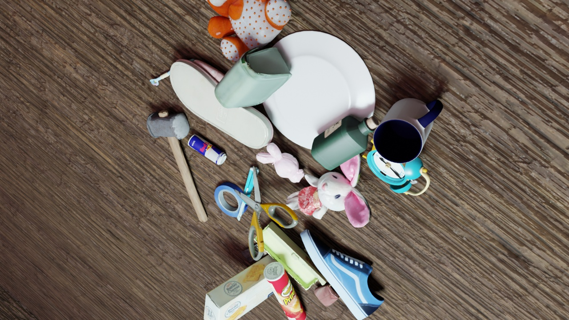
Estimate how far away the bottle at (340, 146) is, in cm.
75.3
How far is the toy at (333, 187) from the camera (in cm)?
83.6
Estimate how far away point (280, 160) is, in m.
0.846
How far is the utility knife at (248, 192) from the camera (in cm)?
98.4
